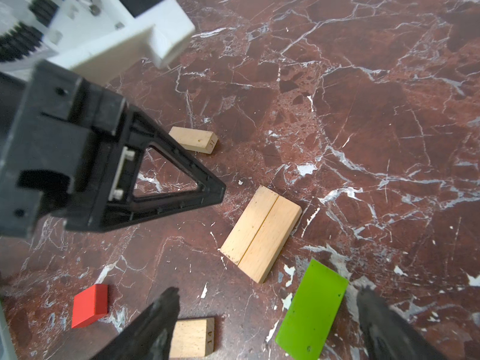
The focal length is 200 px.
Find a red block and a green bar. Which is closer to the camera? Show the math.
Red block: pixel (90, 301), depth ≈ 21.5 cm
Green bar: pixel (306, 325), depth ≈ 14.3 cm
Compare the depths: 14.3 < 21.5
Closer to the camera: green bar
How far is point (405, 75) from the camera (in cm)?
23.9
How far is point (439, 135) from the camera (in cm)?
20.0
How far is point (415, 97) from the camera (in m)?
0.224
